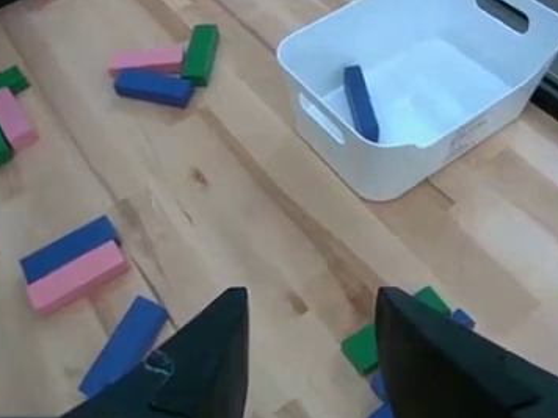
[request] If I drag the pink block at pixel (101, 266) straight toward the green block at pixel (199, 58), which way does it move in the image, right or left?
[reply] Right
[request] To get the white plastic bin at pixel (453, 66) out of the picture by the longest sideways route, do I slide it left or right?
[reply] Left
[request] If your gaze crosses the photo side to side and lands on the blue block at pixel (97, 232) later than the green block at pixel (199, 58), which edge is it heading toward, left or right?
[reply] Left
